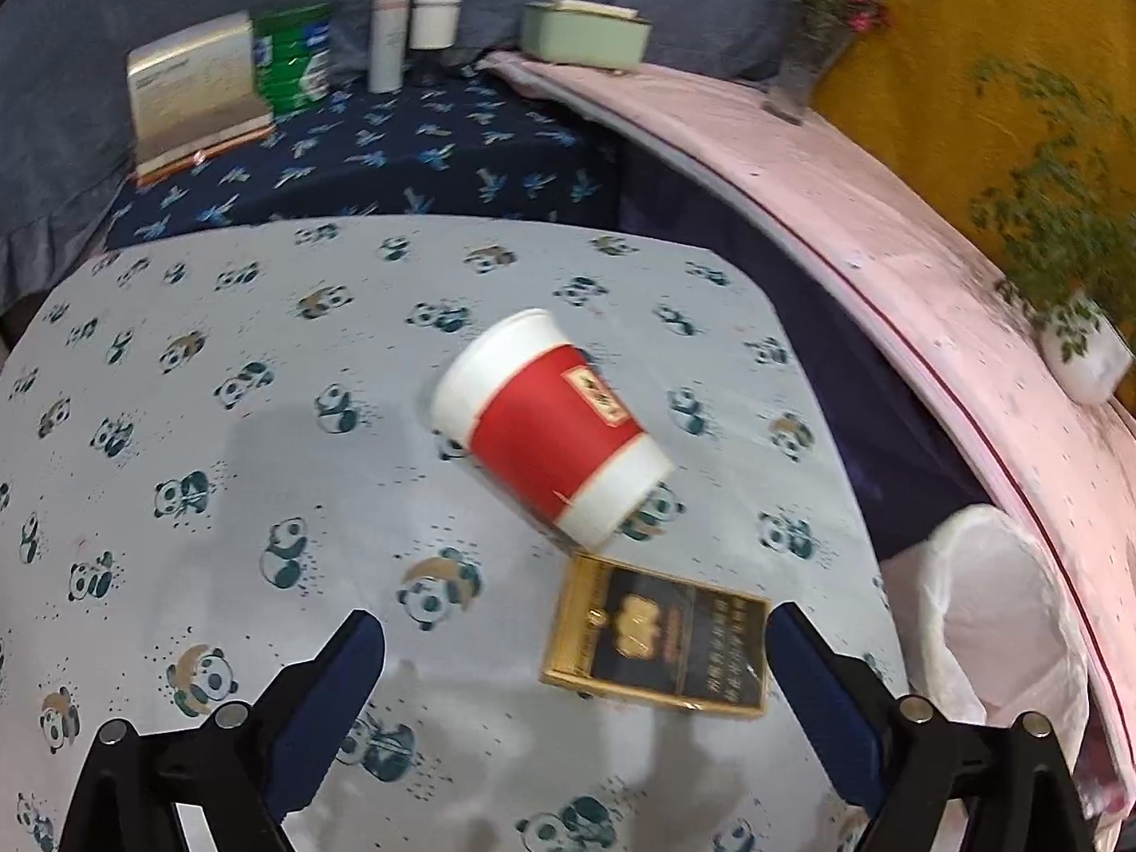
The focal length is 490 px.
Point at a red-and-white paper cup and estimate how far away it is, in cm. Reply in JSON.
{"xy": [551, 446], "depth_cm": 18.5}
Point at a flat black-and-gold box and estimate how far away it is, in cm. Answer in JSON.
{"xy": [659, 647], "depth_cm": 18.1}
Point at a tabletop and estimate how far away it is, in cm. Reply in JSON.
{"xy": [169, 428], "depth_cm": 20.1}
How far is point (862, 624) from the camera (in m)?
0.214
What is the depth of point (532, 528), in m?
0.214
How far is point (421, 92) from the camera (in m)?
0.618
